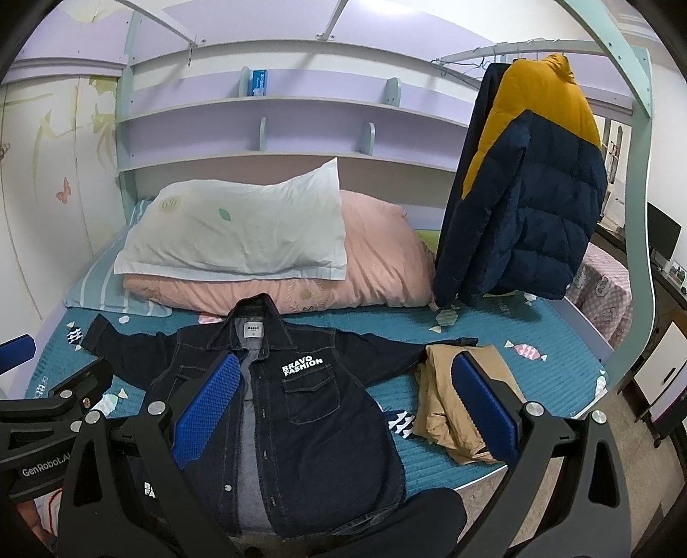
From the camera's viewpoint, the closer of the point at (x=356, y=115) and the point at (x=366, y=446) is the point at (x=366, y=446).
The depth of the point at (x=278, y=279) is 71.2cm.
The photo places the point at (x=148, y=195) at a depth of 103.3cm.
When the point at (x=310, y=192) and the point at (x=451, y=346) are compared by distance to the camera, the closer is the point at (x=451, y=346).
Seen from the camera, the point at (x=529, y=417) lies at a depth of 6.1cm.
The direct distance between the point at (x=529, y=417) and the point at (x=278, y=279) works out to 69.3cm.
